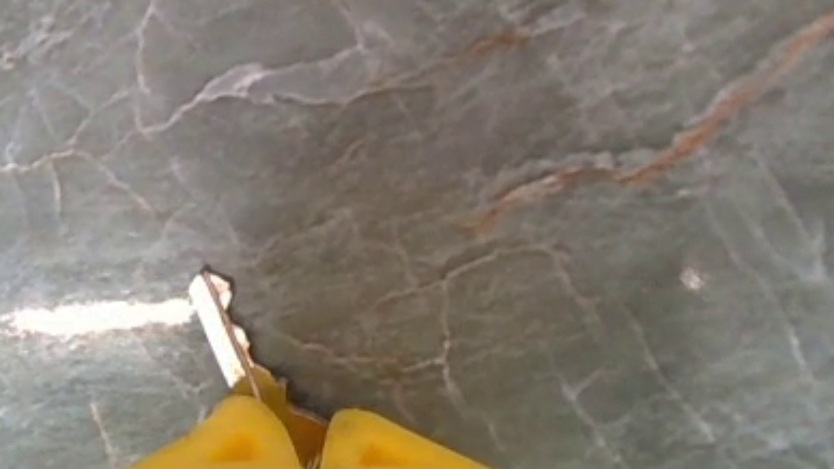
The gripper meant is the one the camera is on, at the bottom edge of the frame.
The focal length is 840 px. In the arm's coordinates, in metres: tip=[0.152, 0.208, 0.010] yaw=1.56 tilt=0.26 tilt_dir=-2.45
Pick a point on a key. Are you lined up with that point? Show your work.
Key: at (224, 330)
Spot straight below the gripper: (323, 447)
Gap right in the image ≈ -0.011 m
Gap up in the image ≈ 0.014 m
Image right, in the arm's axes = (cos(yaw), sin(yaw)) = (cos(1.56), sin(1.56)) = (0.011, 1.000)
Image up, in the arm's axes = (-sin(yaw), cos(yaw)) = (-1.000, 0.011)
Move = gap right × image right + gap up × image up = -0.011 × (0.011, 1.000) + 0.014 × (-1.000, 0.011) = (-0.014, -0.011) m
Goal = tip + move = (0.152, 0.208) + (-0.014, -0.011) = (0.138, 0.197) m
Distance to move = √((-0.014)² + (-0.011)²) = 0.018 m
Lined up (within 0.02 m)? 0.018 < 0.02, so yes
